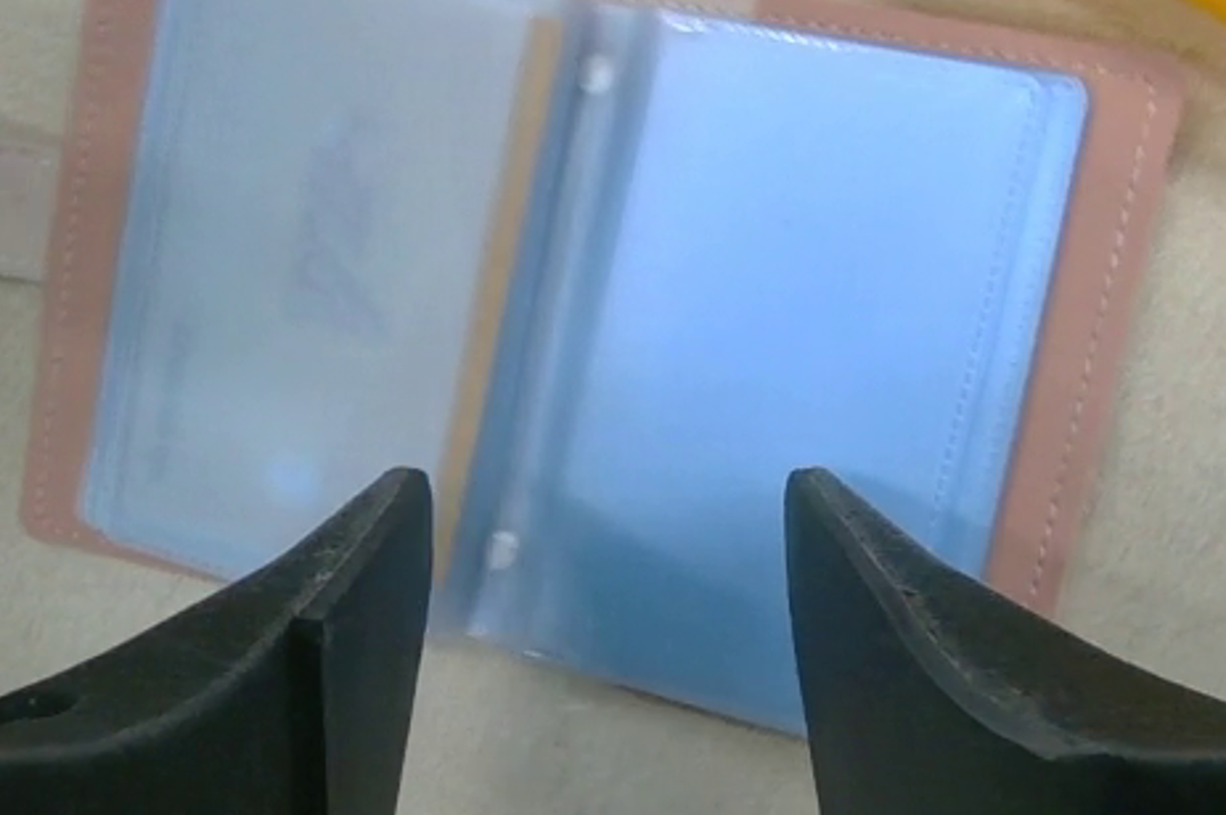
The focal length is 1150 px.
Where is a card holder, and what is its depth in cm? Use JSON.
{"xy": [530, 236], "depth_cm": 16.6}
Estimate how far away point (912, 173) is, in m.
0.158
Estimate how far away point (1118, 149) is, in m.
0.164
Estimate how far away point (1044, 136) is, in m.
0.155
